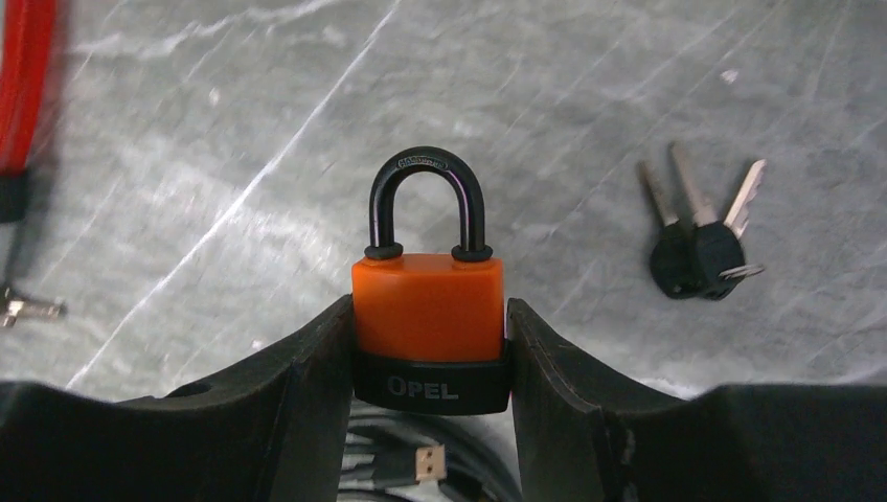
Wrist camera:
> longest dimension the lock
I need it in millimeters.
It measures roughly 72 millimetres.
> I want to know how far the lock seen at (432, 355) is from the tiny black-headed key seen at (722, 269). I need it in millimeters.
Looks like 109 millimetres.
> Does the lock fit in 90 millimetres of space side to side?
Yes
> Figure out whether the lock or the tiny black-headed key seen at (722, 269) is nearer the camera.
That's the lock.
